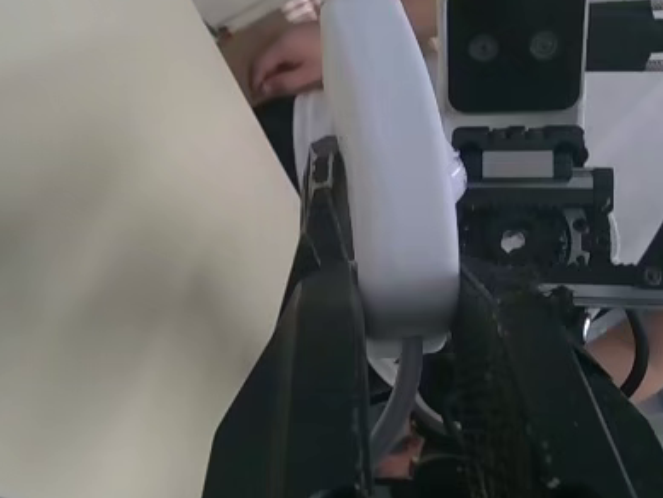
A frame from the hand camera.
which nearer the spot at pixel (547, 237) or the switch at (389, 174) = switch at (389, 174)
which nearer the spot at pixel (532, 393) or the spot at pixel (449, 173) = spot at pixel (532, 393)
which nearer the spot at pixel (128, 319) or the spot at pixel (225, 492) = spot at pixel (225, 492)
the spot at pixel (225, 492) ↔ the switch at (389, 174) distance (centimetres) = 4.5
